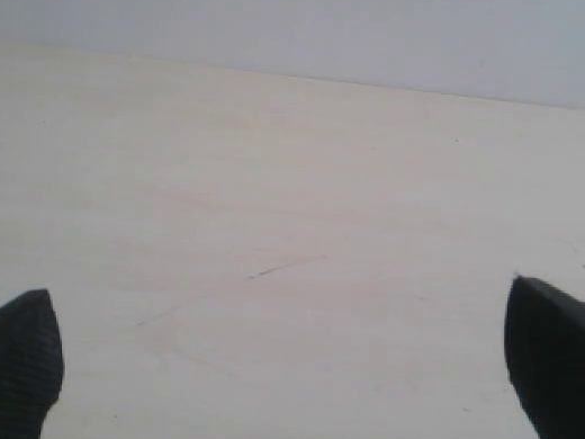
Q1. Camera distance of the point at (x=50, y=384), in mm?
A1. Close to 115 millimeters.

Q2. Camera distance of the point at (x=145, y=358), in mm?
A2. Close to 331 millimeters.

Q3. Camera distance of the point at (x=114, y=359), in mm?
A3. Close to 327 millimeters.

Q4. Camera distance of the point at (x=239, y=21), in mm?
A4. Close to 647 millimeters.

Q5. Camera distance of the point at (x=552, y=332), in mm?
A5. Close to 105 millimeters.

